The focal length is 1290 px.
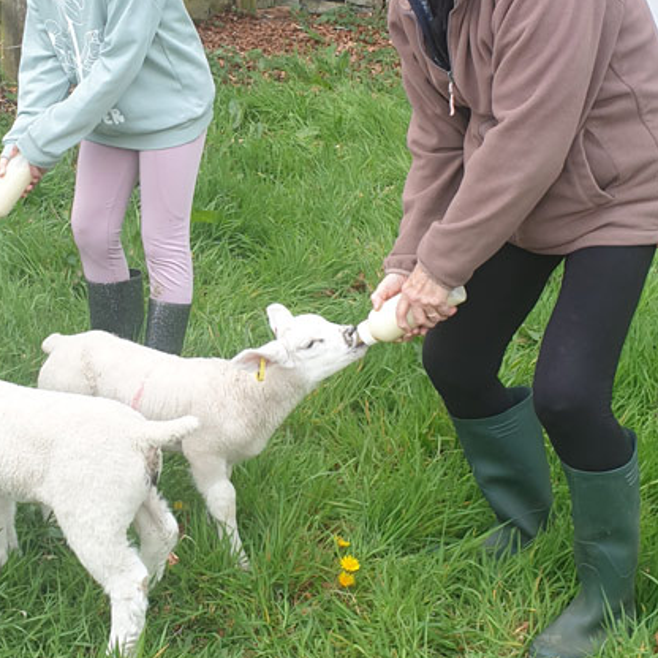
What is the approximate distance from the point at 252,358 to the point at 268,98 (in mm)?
4521

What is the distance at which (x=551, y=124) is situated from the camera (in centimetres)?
283

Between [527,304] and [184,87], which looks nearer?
[527,304]

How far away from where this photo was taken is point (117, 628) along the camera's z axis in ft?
10.5

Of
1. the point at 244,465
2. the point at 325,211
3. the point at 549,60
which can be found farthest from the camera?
the point at 325,211

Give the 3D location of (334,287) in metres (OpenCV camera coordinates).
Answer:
(0.02, -0.18, 5.43)

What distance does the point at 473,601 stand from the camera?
3.64 m

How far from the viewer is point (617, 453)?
3305 mm

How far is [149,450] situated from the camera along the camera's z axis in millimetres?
3195

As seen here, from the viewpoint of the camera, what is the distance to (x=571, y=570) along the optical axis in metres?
3.75

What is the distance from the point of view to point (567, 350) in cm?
313

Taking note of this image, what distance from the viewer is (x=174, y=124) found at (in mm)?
4103

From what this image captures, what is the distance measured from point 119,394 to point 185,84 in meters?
1.06

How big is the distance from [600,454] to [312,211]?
2.92 metres

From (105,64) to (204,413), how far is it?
1093mm

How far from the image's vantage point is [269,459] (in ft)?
13.3

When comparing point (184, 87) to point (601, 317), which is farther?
point (184, 87)

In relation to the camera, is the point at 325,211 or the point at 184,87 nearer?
the point at 184,87

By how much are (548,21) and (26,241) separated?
10.6 ft

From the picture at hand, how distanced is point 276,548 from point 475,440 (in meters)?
0.62

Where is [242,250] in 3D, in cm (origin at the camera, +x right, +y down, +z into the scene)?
(-38, -35, 569)

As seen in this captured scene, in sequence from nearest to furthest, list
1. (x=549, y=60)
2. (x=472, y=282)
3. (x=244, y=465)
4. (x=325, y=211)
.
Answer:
1. (x=549, y=60)
2. (x=472, y=282)
3. (x=244, y=465)
4. (x=325, y=211)

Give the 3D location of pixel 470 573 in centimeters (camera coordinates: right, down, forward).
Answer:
(38, 66, 371)
